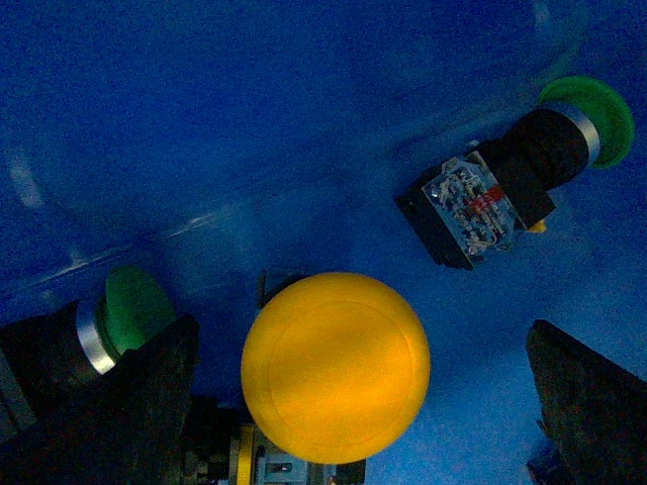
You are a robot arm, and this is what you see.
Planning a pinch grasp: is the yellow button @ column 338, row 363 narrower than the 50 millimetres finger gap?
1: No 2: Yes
2
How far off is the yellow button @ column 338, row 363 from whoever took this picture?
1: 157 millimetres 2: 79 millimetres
2
